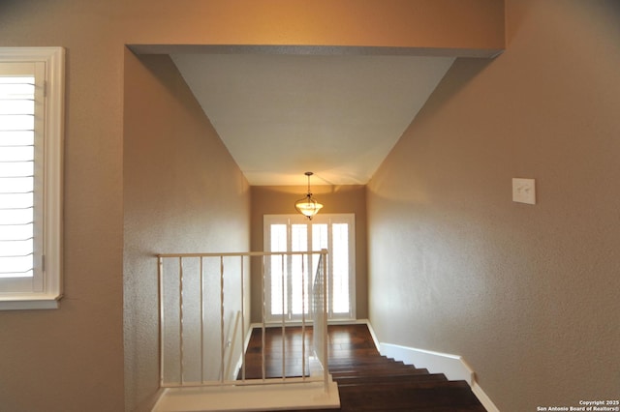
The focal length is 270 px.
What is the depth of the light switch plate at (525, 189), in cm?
129.7
